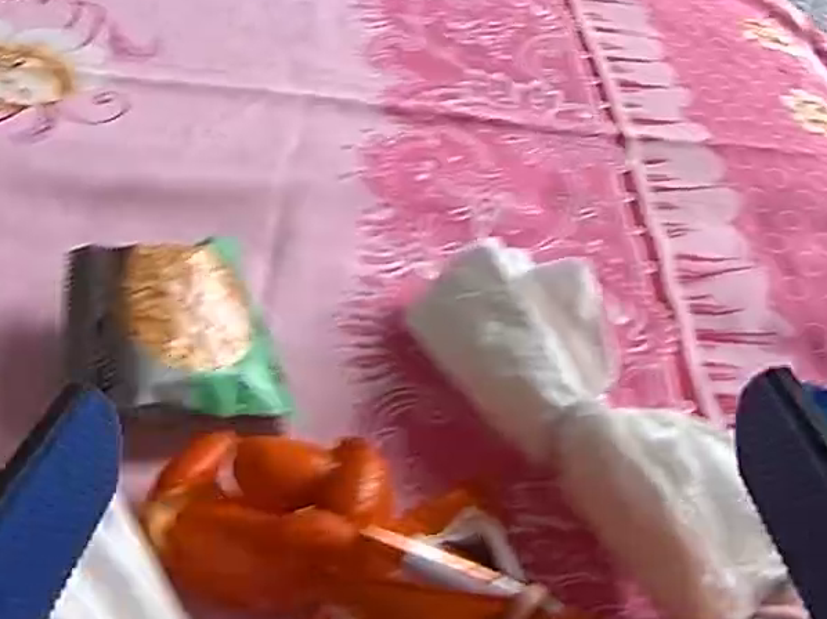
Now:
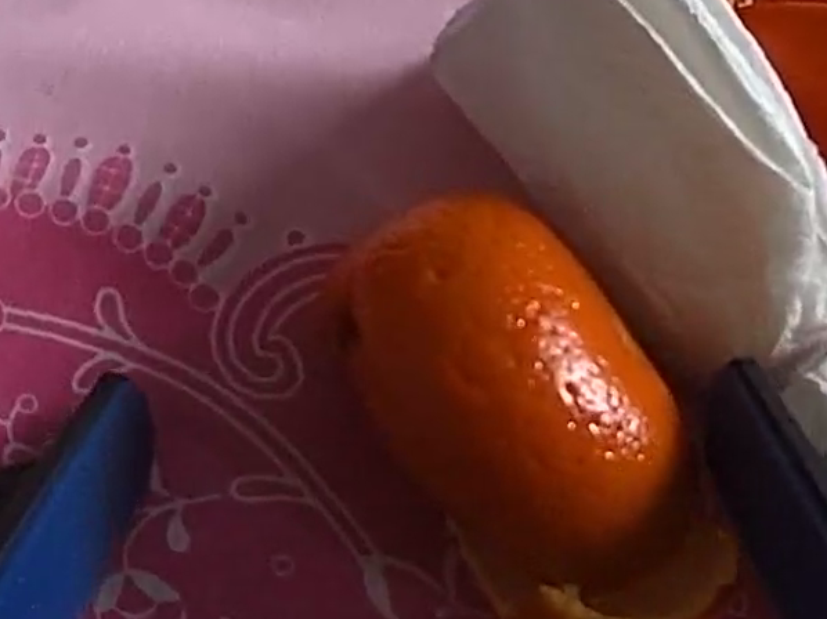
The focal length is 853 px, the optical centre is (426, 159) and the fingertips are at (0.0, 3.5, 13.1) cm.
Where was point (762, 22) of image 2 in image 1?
[184, 529]
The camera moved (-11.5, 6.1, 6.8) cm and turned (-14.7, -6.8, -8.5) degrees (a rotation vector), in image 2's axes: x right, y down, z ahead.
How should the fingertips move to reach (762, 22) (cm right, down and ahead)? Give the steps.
Same point in image 1: (184, 529)
Lens distortion: too large to triangulate
Depth: about 16.0 cm
Right of the camera: about 6.7 cm
Down from the camera: about -2.7 cm
From the fingertips = (right, down, depth) - fingertips = (6.7, -2.7, 16.0) - (0.0, 3.5, 13.1) = (6.7, -6.2, 2.9) cm
Would the fingertips close on that exact spot? no
